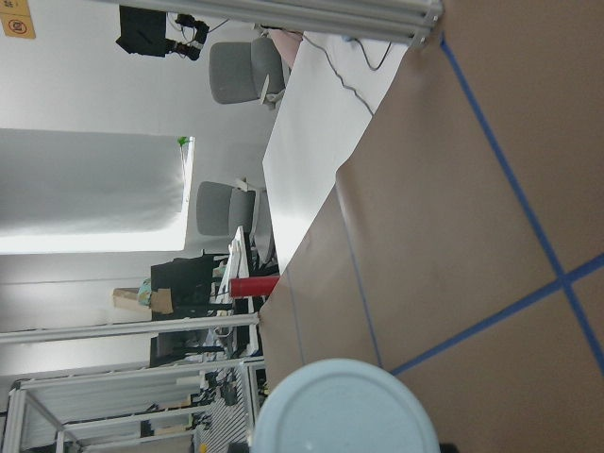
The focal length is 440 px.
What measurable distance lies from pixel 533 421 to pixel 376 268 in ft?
1.170

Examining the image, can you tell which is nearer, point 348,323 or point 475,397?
point 475,397

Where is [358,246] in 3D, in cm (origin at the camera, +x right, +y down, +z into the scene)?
(10.5, 4.2, 83.4)

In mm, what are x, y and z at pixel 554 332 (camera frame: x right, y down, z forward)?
(249, 107, 431)

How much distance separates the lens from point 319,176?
1.286 meters

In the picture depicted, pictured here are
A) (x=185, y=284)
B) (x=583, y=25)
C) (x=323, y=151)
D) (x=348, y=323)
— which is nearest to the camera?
(x=583, y=25)

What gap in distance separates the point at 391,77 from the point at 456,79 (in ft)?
1.223

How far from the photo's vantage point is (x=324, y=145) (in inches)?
49.36

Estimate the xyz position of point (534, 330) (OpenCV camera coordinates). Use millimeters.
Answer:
(241, 110, 454)

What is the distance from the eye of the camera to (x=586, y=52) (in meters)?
0.395

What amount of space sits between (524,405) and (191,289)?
2.079 meters

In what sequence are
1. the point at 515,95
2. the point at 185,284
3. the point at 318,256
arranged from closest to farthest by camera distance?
the point at 515,95 → the point at 318,256 → the point at 185,284

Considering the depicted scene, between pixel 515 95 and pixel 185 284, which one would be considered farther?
pixel 185 284

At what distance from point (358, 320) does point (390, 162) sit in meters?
0.311

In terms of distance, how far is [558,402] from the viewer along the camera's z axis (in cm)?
42.7

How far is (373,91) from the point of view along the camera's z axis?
0.984 m

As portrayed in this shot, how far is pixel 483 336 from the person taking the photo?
523 mm

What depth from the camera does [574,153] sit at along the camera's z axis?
1.340 feet

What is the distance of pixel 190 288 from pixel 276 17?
6.572ft

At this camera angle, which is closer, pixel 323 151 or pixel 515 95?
pixel 515 95

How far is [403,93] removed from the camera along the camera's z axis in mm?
678

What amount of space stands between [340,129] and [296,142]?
345mm

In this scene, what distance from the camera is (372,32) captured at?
1.898ft
